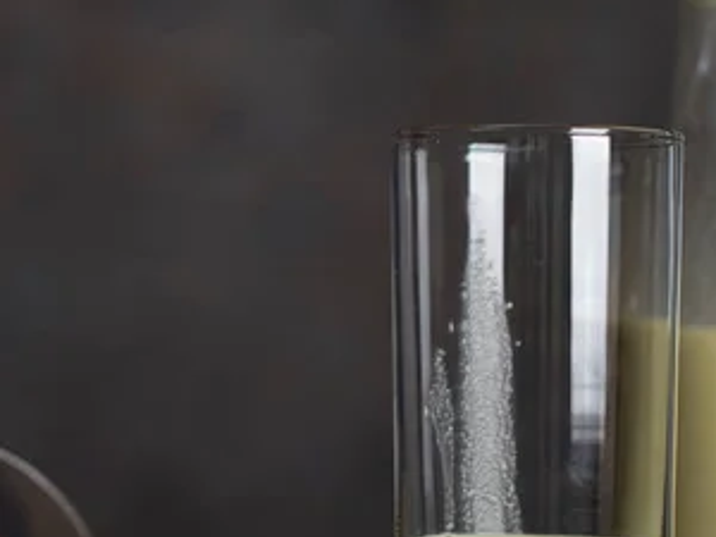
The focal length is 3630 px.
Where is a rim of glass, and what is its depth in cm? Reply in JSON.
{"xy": [540, 132], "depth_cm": 76.7}
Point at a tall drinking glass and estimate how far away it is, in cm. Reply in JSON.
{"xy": [538, 457], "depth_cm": 76.3}
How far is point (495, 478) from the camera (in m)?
0.77
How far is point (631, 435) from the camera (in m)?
0.77
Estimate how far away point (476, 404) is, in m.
0.77
